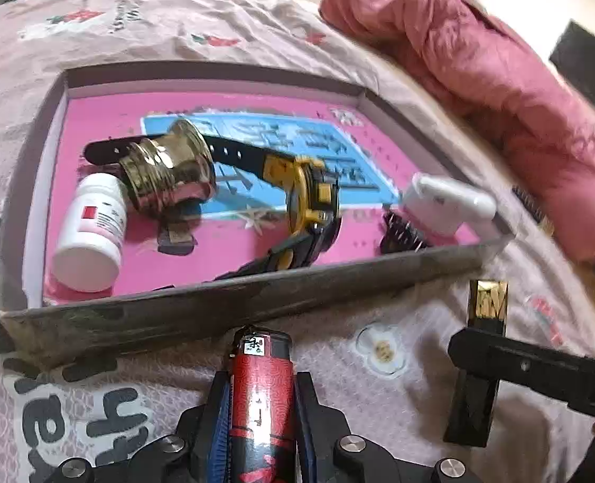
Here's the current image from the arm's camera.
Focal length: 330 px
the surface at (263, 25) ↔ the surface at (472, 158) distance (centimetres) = 47.7
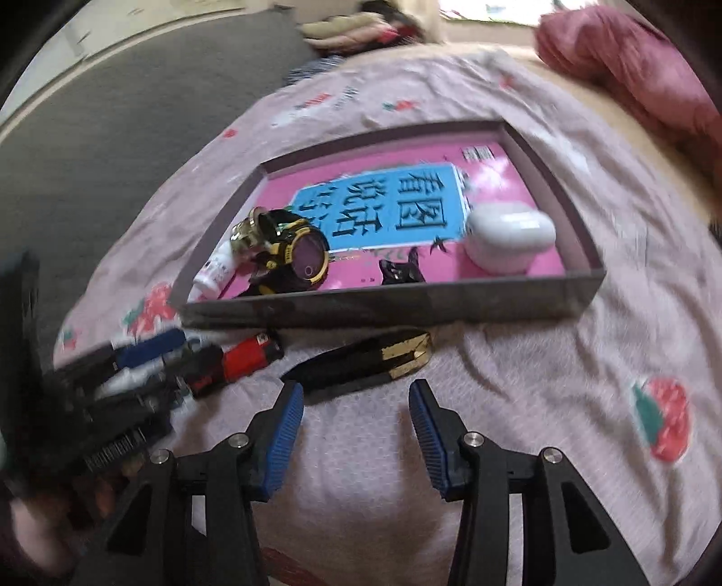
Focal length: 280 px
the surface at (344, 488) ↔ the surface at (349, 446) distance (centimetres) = 2.3
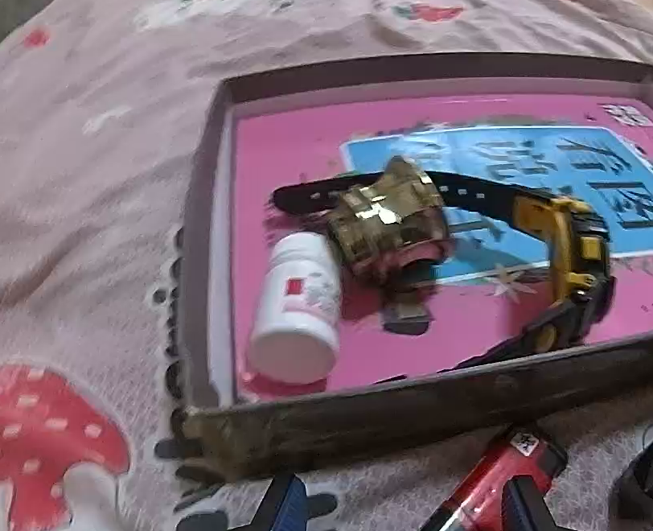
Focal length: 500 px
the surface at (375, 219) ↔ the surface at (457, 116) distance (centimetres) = 15.4
